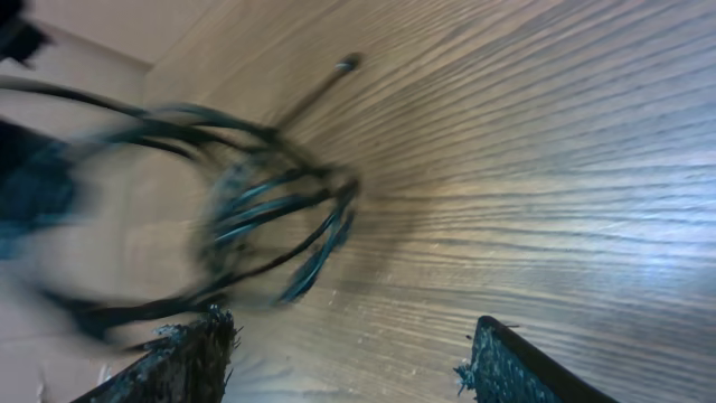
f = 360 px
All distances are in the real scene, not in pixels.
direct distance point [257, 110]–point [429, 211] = 0.29 m.
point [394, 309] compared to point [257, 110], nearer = Point [394, 309].
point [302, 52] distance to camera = 0.41 m.
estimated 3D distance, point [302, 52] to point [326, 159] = 0.14 m.
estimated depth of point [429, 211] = 0.27 m.
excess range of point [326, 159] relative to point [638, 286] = 0.18 m.
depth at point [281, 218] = 0.40 m.
